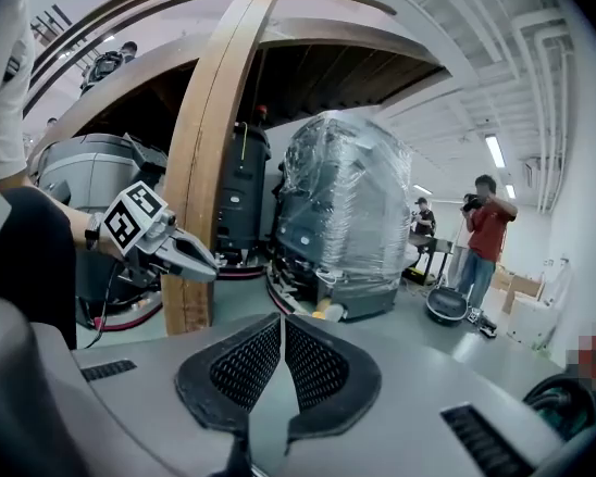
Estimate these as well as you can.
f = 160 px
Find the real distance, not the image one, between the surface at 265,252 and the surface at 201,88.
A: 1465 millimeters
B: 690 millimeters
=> A
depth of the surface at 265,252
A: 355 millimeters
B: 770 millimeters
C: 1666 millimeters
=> C
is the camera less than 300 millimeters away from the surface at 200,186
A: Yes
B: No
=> B
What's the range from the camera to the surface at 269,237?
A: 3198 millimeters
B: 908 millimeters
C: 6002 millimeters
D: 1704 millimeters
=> D
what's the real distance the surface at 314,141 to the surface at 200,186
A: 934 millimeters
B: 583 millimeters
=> B
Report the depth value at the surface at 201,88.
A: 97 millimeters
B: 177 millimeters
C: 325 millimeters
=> C
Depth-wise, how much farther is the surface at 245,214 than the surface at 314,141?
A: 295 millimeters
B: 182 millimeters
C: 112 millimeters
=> A
